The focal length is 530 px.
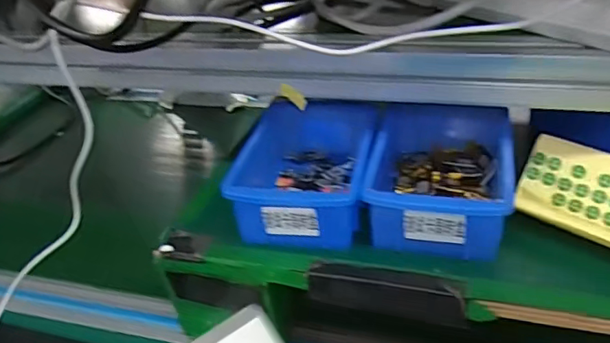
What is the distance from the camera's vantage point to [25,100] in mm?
911

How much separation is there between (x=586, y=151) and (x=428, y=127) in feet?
0.430

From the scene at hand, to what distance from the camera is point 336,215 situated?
1.216 feet

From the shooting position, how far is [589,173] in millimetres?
381

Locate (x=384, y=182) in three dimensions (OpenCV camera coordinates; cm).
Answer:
(6.7, 1.0, 44.8)

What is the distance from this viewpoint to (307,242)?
389 millimetres

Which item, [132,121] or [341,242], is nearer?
[341,242]

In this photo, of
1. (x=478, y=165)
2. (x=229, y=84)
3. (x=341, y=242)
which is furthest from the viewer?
(x=229, y=84)

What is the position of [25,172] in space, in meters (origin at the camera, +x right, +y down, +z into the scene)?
(-0.427, 0.002, 0.815)

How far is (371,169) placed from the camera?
377 millimetres

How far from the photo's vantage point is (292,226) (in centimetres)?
38.3

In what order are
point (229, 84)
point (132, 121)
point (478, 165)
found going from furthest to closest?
point (132, 121)
point (229, 84)
point (478, 165)

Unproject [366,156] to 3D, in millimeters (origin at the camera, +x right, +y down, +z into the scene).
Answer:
(45, -11, 390)

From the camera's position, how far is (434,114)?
18.78 inches

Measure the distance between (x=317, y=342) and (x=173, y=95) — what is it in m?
0.541

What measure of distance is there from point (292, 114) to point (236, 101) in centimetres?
37.4

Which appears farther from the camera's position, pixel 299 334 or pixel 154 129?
pixel 154 129

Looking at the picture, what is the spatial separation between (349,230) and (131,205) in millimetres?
763

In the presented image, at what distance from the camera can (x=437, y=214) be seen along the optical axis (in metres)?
0.351

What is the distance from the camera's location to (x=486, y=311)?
343 mm

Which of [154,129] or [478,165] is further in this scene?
[154,129]

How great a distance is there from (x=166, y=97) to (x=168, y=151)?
0.770ft

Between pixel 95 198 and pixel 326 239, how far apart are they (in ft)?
2.365
